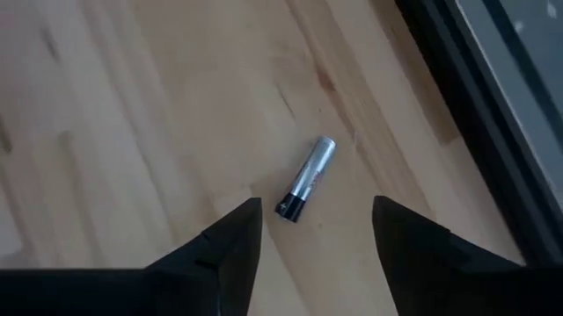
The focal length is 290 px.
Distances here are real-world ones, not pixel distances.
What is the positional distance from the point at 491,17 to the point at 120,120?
0.784 feet

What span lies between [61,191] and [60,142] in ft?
0.088

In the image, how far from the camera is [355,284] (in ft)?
0.529

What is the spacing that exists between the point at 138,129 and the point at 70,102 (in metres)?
0.040

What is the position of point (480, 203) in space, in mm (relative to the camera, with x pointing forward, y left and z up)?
(174, -120, -26)

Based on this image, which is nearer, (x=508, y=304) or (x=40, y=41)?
(x=508, y=304)

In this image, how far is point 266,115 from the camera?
167mm

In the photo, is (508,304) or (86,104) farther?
(86,104)

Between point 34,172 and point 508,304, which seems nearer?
point 508,304

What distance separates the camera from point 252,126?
0.544 ft

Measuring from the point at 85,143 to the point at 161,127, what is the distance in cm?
4.1

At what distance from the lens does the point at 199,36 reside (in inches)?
6.65

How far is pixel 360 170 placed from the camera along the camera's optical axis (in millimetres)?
169

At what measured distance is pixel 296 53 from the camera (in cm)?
17.3

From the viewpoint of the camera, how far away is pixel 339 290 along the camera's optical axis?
160 mm

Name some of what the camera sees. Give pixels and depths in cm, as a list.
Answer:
- battery (307, 178): 15.5 cm
- bare wood counter (132, 104): 16.1 cm

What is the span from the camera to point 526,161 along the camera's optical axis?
162 mm

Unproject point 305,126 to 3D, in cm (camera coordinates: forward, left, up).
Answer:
(16.9, -1.3, 1.9)
